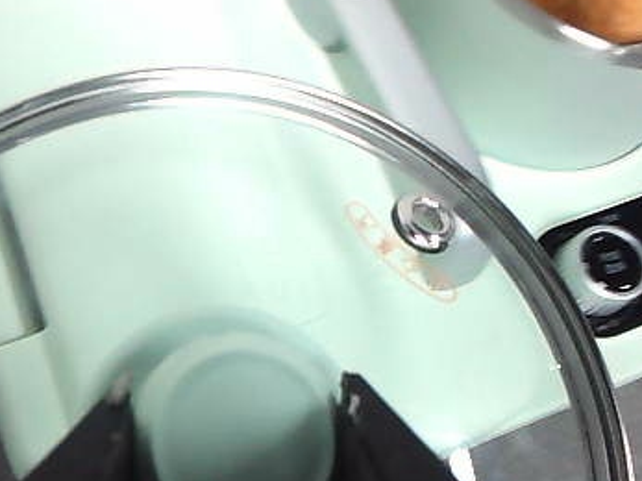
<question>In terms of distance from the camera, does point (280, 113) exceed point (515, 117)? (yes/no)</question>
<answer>No.</answer>
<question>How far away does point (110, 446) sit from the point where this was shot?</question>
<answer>4.0 inches.</answer>
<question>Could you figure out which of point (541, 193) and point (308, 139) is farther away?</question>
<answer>Point (541, 193).</answer>
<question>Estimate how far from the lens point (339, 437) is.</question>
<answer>4.4 inches.</answer>
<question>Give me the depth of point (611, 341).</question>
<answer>14.1 inches.</answer>
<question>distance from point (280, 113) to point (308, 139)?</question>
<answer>5.9 inches.</answer>
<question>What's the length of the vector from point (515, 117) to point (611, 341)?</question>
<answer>3.9 inches.</answer>
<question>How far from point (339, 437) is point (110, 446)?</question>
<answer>1.2 inches.</answer>
